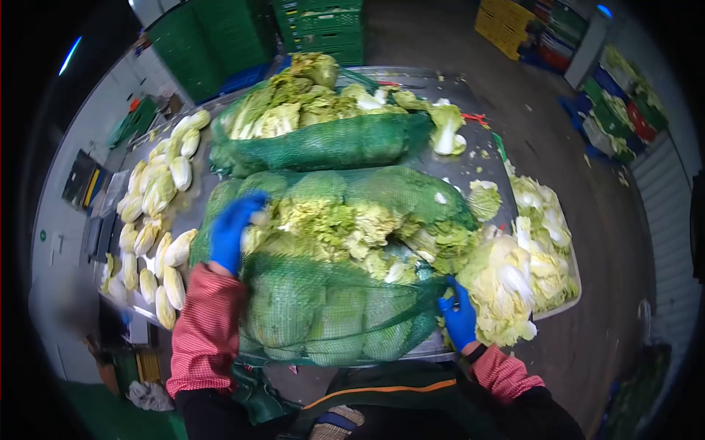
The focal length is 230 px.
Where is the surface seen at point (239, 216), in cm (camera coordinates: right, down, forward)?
(-17.8, -1.7, 27.8)

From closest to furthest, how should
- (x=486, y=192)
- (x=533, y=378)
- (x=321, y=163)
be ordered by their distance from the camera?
(x=533, y=378) < (x=486, y=192) < (x=321, y=163)

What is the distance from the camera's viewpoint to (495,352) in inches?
13.39

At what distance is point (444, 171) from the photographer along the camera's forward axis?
2.140 ft

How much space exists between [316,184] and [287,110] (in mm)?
272

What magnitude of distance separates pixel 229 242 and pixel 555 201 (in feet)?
3.893

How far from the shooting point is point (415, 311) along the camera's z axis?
1.482 ft

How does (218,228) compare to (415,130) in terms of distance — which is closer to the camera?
(218,228)

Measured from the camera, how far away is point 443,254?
1.635 feet

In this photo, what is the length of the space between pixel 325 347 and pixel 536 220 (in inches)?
32.51

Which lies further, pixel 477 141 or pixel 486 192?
pixel 477 141

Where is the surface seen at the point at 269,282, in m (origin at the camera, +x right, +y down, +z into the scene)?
(-0.162, 0.089, 0.341)

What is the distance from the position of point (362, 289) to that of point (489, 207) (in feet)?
1.107

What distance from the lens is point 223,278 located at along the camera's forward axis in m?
0.263

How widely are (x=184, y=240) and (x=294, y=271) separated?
49.9cm

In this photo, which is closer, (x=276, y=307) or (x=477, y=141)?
(x=276, y=307)

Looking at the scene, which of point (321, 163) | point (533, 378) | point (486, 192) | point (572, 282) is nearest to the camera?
point (533, 378)

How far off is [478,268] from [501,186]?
12.59 inches

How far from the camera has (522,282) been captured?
0.428 m

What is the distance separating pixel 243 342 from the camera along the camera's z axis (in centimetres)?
40.4

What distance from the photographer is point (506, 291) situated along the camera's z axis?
0.435m

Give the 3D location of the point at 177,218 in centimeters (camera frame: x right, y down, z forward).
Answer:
(-83.5, -4.4, 73.1)

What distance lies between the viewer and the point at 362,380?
371 millimetres
